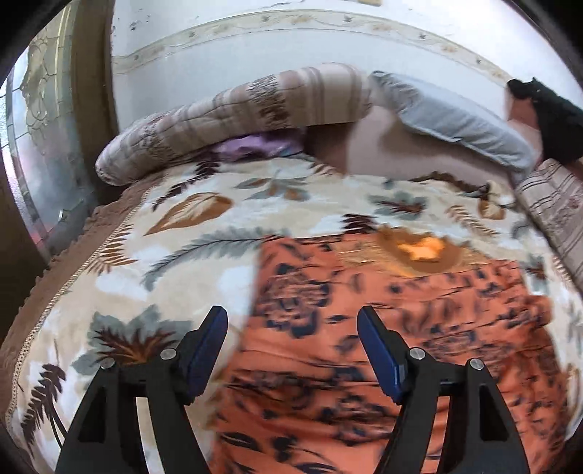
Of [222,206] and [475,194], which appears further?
[475,194]

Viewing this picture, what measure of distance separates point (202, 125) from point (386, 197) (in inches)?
16.90

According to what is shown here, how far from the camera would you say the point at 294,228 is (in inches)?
13.73

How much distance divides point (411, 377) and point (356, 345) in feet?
0.399

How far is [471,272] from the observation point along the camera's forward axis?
0.793 ft

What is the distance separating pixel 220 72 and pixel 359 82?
0.608 m

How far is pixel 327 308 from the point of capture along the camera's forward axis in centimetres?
20.6

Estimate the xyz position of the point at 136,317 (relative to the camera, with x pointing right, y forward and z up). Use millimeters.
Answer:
(-183, 210, -78)

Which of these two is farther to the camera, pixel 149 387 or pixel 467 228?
pixel 467 228

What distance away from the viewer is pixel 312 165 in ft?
1.708

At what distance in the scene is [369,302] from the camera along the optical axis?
0.716 ft

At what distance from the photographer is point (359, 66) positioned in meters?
0.579

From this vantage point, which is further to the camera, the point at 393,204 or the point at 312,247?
the point at 393,204

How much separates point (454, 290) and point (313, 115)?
42.3 cm

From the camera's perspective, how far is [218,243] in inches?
12.37

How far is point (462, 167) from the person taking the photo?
477 mm

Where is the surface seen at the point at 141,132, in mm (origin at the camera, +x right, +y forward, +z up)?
(-356, 390, 281)

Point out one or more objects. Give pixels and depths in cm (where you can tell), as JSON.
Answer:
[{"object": "grey pillow", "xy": [456, 120], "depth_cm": 38.2}, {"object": "rolled striped quilt", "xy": [233, 113], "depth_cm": 38.4}, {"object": "purple cloth", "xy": [255, 146], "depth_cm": 46.3}, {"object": "orange garment", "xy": [383, 310]}, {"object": "leaf-patterned blanket", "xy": [153, 226], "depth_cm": 35.8}]
